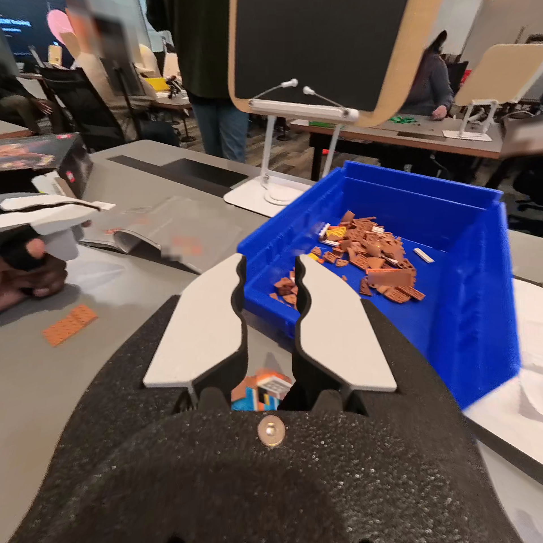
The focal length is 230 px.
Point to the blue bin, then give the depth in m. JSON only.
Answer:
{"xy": [476, 308], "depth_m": 0.198}

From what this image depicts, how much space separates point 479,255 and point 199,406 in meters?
0.31

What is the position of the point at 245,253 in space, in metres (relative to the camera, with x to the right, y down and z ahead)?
(-0.026, -0.017, 0.224)

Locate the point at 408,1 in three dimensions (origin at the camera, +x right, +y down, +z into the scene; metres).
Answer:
(0.178, -0.349, 0.295)

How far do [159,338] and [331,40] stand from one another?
0.48m

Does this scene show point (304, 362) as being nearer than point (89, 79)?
Yes

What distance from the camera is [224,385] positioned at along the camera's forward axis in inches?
2.82

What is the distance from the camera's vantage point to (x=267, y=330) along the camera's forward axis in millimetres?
264

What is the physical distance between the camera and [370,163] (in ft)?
9.83

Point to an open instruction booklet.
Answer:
(164, 232)

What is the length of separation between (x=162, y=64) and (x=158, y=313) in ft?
15.46

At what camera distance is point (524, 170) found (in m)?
1.46

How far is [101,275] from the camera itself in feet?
1.08

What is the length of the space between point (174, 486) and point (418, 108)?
2401 mm

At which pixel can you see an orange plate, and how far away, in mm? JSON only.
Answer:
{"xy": [69, 324], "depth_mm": 268}

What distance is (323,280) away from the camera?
0.10 meters

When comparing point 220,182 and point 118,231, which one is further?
point 220,182

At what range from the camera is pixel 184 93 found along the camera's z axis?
2400 millimetres

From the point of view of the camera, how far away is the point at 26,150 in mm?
498

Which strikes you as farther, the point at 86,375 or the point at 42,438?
the point at 86,375
